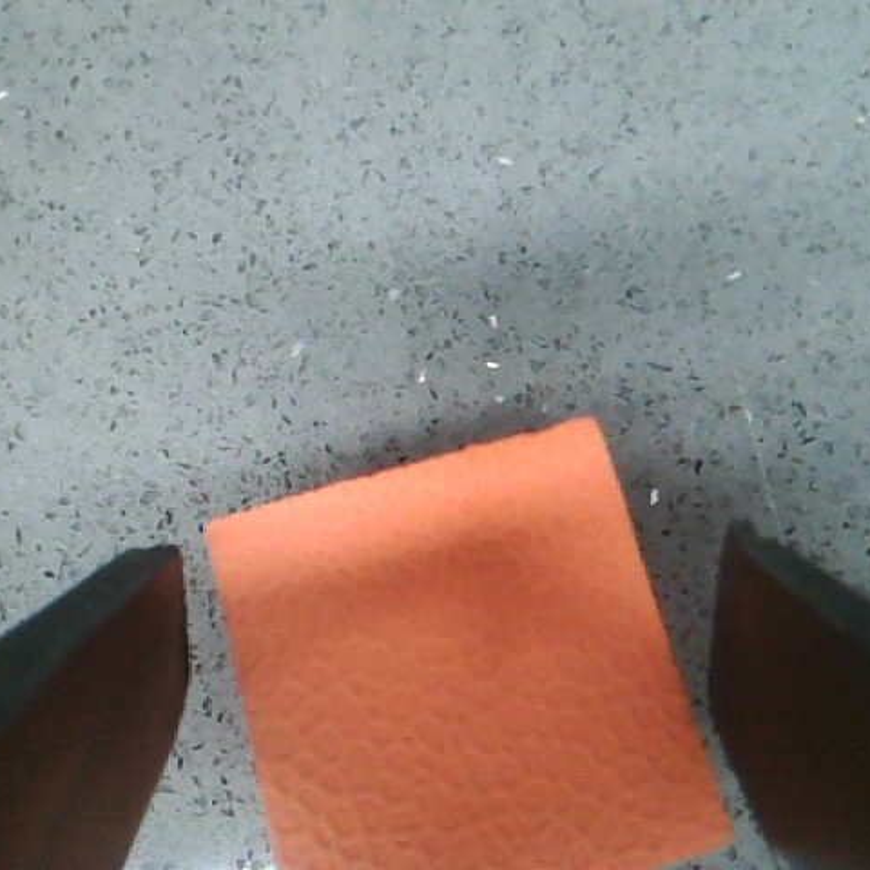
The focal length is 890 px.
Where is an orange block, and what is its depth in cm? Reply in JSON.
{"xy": [463, 684], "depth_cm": 12.1}
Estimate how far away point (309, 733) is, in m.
0.119
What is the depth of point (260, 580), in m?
0.124
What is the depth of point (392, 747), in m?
0.119
